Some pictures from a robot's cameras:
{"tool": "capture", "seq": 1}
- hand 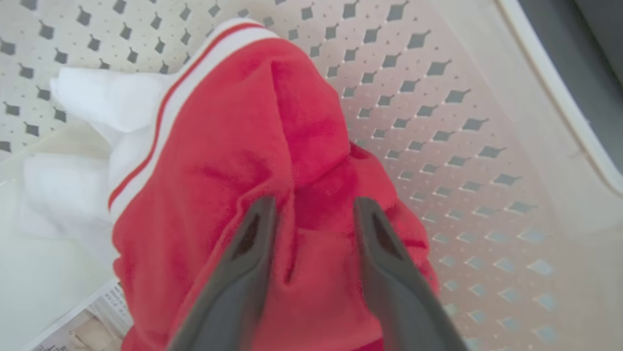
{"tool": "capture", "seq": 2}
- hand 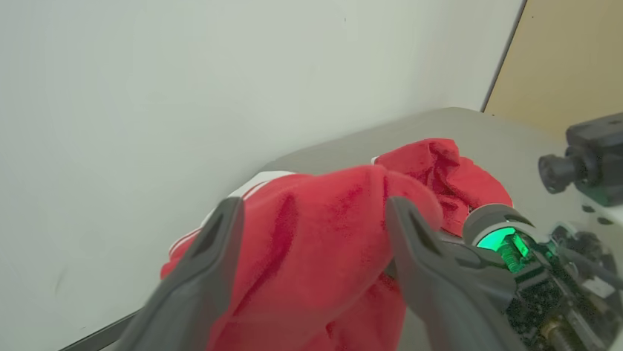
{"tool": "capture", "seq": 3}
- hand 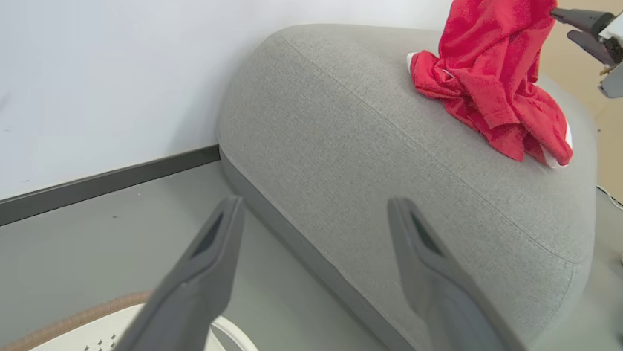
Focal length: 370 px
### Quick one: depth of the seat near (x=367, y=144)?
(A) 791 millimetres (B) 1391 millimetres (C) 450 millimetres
(C)

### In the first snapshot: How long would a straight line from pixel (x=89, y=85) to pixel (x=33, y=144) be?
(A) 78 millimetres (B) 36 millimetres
(B)

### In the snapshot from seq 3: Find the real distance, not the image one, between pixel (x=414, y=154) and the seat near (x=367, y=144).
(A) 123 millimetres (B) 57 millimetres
(B)

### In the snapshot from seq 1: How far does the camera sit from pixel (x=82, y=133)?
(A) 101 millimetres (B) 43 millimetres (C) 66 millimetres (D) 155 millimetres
(D)

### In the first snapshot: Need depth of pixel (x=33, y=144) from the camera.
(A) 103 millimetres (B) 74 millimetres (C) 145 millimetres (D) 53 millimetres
(C)

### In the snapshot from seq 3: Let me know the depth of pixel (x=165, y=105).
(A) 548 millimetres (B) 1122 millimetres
(A)

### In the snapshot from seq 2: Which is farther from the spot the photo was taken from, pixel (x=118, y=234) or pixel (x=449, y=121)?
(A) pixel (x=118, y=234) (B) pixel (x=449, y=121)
(B)

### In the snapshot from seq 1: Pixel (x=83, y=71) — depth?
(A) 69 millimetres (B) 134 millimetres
(B)

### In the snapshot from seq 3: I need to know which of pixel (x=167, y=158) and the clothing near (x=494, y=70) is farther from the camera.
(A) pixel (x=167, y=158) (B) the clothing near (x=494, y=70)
(A)

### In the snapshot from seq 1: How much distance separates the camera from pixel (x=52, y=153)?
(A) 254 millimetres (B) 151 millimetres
(B)

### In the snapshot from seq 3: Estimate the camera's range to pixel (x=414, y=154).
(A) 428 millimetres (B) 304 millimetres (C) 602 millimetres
(A)

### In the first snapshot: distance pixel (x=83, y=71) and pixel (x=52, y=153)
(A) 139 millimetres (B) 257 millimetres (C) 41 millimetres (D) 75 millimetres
(C)

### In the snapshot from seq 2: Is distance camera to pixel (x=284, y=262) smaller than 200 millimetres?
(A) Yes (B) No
(A)

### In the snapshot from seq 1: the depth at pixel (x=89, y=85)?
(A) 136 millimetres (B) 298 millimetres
(A)

